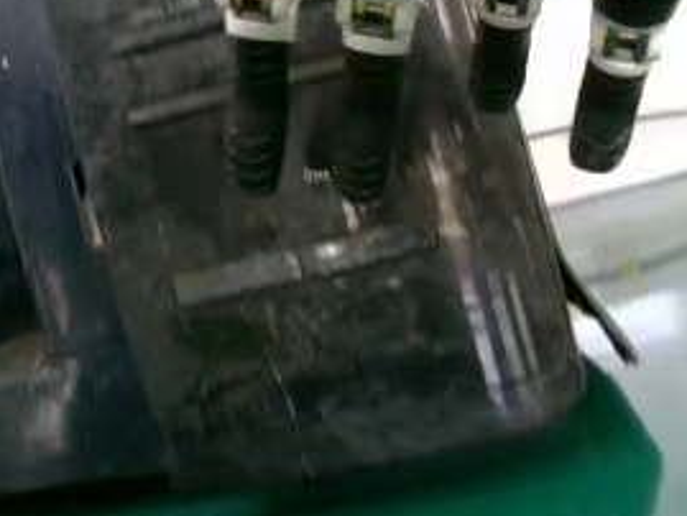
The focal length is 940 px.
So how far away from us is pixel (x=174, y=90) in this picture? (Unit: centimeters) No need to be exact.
23 centimeters
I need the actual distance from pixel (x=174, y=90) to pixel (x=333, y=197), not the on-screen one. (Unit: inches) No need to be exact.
2 inches
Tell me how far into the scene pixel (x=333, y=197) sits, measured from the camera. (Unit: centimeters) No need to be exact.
23 centimeters
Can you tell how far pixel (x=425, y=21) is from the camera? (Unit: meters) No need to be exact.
0.22 meters
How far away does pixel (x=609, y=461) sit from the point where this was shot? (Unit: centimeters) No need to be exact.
23 centimeters
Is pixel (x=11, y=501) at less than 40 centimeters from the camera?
Yes
